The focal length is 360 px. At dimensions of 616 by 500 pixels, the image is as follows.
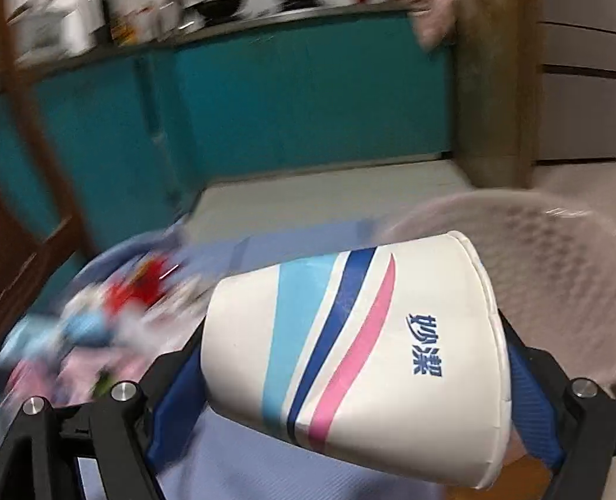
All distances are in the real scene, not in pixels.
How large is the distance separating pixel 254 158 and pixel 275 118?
227 mm

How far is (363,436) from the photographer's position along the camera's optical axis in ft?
0.279

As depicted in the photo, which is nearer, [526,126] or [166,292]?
[166,292]

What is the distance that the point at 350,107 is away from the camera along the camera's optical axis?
1558mm

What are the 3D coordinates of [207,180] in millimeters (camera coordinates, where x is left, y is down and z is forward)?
(526, -351, 1803)

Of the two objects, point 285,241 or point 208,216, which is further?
point 208,216

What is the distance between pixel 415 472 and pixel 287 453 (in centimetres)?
16.6

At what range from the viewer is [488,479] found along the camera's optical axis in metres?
0.075

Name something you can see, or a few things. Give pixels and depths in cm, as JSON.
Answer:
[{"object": "white paper cup", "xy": [361, 349], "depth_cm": 9.7}, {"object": "basket", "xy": [556, 284], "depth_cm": 35.8}, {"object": "fridge", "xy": [584, 33], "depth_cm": 107.2}]

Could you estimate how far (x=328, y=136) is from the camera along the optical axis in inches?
64.75

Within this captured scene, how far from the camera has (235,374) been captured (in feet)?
0.315

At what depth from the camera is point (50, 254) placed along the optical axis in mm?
384

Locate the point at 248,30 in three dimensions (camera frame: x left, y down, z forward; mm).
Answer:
(293, -957, 1381)

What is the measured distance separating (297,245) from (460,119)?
1.333 meters

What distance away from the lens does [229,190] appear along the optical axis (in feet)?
5.740

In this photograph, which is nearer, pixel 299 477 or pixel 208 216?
pixel 299 477

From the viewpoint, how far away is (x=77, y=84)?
81.9 centimetres

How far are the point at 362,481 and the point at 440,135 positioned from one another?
5.531 ft
